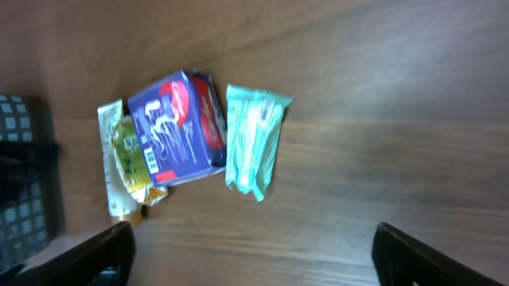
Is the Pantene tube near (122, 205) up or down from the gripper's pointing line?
Go down.
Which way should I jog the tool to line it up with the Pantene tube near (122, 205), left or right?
left
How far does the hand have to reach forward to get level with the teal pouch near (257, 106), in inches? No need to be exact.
Approx. 9 inches.
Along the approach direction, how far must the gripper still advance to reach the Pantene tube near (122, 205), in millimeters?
I'd say 265 millimeters.
